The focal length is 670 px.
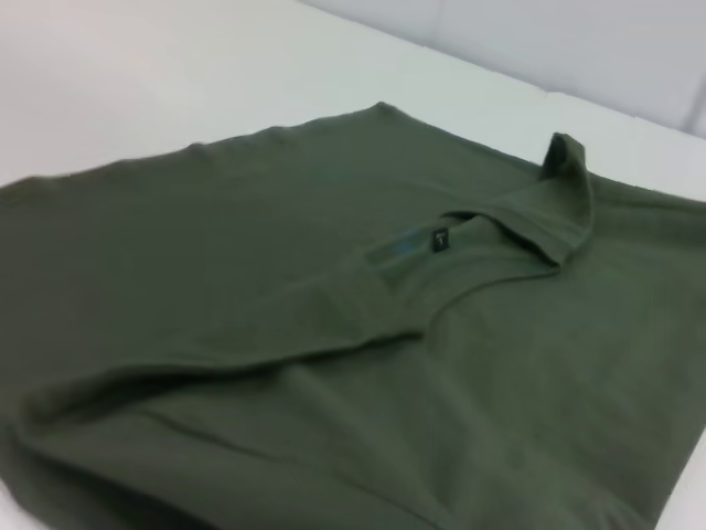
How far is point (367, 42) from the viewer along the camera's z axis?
950 millimetres

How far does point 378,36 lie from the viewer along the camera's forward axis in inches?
38.85

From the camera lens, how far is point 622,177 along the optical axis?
2.088ft

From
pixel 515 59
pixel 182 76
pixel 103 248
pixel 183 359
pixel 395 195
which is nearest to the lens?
pixel 183 359

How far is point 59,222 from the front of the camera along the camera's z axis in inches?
16.42

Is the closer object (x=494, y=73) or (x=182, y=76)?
(x=182, y=76)

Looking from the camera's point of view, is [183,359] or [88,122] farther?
[88,122]

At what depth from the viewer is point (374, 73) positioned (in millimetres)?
821

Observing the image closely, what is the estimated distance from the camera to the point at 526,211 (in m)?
0.514

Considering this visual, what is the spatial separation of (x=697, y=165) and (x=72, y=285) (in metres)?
0.629

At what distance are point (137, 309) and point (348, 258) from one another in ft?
0.439

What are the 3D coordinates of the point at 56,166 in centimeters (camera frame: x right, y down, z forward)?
(-20.3, -7.3, 47.7)

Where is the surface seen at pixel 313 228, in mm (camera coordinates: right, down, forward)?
(-22, -28, 459)

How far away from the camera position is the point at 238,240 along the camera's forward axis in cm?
43.2

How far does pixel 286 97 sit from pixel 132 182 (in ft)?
0.850

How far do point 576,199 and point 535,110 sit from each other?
28.2 centimetres

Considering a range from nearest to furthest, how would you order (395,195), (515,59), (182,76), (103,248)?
(103,248) → (395,195) → (182,76) → (515,59)

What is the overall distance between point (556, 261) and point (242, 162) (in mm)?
249

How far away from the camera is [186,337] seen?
34.2cm

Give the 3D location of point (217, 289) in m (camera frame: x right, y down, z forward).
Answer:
(-0.073, 0.012, 0.385)

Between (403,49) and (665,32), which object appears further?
(403,49)

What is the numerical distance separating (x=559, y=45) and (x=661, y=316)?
55.0cm

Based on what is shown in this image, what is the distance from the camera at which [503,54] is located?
925 millimetres
